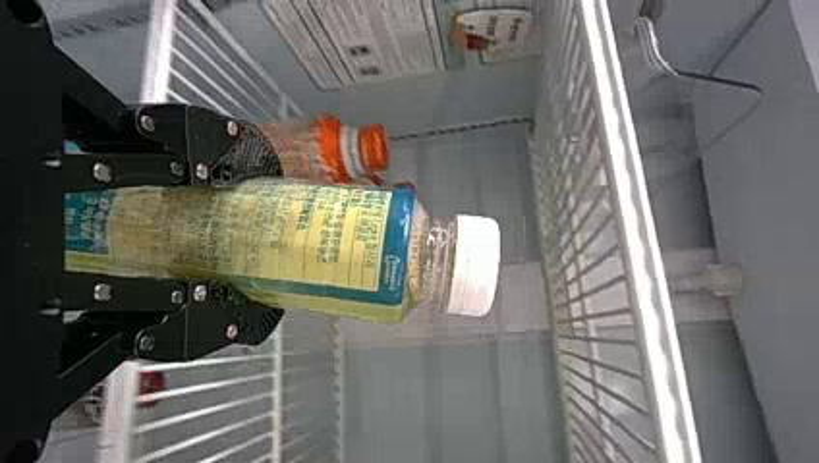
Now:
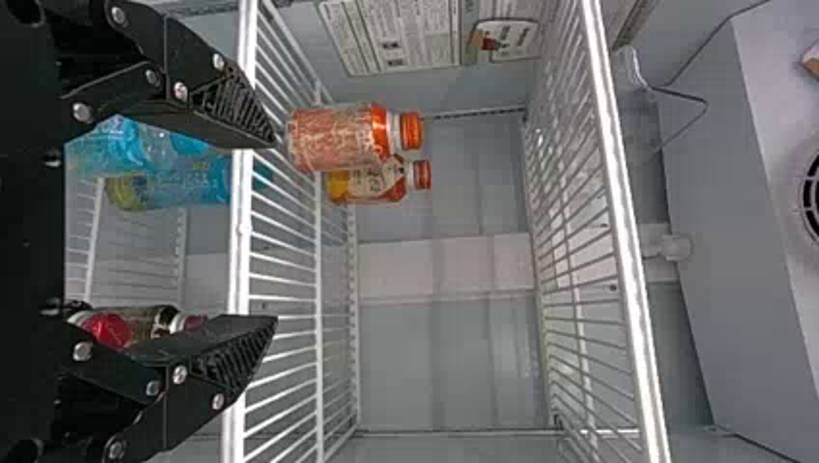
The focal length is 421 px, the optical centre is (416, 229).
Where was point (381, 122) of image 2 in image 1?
[334, 139]
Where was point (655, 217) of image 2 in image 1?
[695, 242]
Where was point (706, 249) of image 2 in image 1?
[765, 282]
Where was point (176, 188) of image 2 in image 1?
hidden
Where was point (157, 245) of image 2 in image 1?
hidden
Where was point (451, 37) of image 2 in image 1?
[428, 36]
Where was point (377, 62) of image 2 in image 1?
[348, 70]
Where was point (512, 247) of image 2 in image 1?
[522, 281]
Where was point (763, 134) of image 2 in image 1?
out of view
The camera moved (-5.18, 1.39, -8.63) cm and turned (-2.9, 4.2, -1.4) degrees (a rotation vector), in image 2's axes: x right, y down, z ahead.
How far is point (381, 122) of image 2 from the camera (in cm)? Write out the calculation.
In image 1: (334, 139)
Lens distortion: small
Corrected for the turn = (334, 139) rotated by (2.9, -4.2, 1.4) degrees = (303, 112)
Parallax in x = 303 − 381 = -78 px
Pixels from centre = 303 − 416 = -113 px
Depth = (focal length × move right − pixels from centre × move ahead) ÷ parallax = (421 × (-5.18) − (-113) × (-8.63)) ÷ (-78) = (-2180.78 − 975.19) ÷ (-78) = -3155.97 ÷ (-78) = 40.5 cm
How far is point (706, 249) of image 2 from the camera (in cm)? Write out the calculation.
In image 1: (765, 282)
Lens distortion: small
Corrected for the turn = (765, 282) rotated by (2.9, -4.2, 1.4) degrees = (713, 266)
Parallax in y = 266 − 249 = 17 px
Pixels from centre = 266 − 229 = 37 px
Depth = (focal length × move down − pixels from centre × move ahead) ÷ parallax = (421 × 1.39 − 37 × (-8.63)) ÷ 17 = (585.19 − (-319.31)) ÷ 17 = 904.5 ÷ 17 = 53.2 cm
